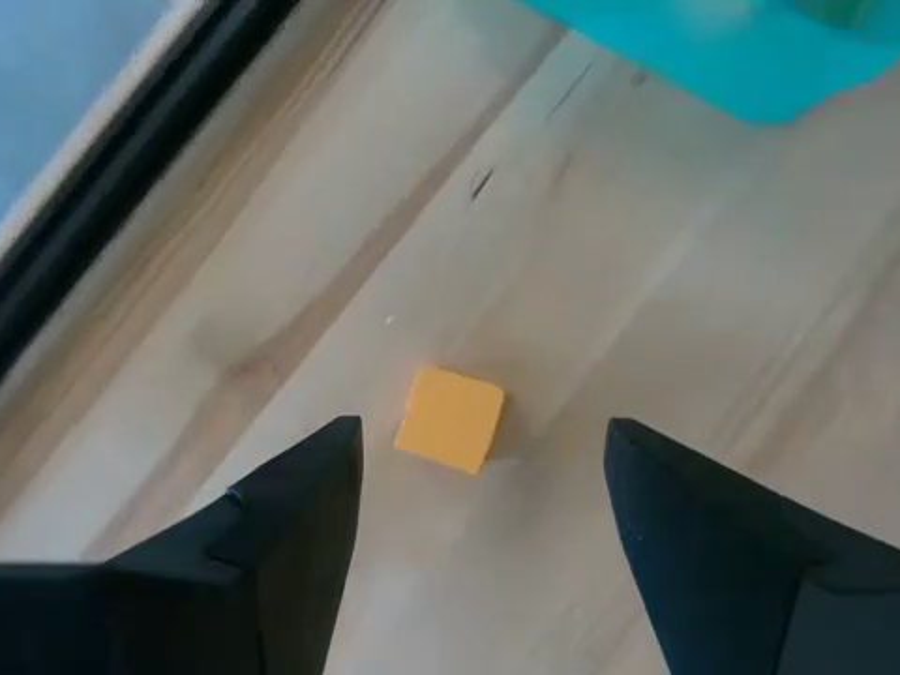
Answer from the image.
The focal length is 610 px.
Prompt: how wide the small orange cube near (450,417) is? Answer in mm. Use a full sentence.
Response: Side to side, the width of the small orange cube near (450,417) is about 31 mm.

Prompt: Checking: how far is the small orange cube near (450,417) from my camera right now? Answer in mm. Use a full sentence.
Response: From the viewpoint of this photo, the small orange cube near (450,417) is 200 mm away.

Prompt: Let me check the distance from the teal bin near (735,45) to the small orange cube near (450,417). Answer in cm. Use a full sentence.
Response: Measured in 3D, the distance from the teal bin near (735,45) to the small orange cube near (450,417) is 14.8 cm.

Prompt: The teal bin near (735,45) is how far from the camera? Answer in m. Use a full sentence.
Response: From where the picture was taken, the teal bin near (735,45) is about 0.188 m away.

